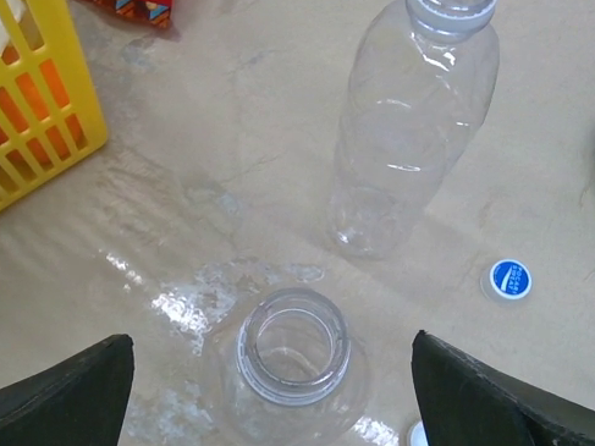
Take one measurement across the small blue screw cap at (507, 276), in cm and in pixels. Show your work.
Real size ~ 2.9 cm
Endpoints: (507, 259), (507, 301)
Apparent size = 301 - 259 = 42 px
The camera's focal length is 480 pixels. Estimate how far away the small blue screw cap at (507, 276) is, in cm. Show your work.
Depth = focal length * real size / apparent size = 480 * 2.9 / 42 = 33.1 cm
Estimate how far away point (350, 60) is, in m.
0.398
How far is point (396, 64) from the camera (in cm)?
19.2
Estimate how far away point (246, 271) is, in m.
0.343
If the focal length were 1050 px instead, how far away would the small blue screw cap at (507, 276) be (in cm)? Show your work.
Depth = focal length * real size / apparent size = 1050 * 2.9 / 42 = 72.5 cm
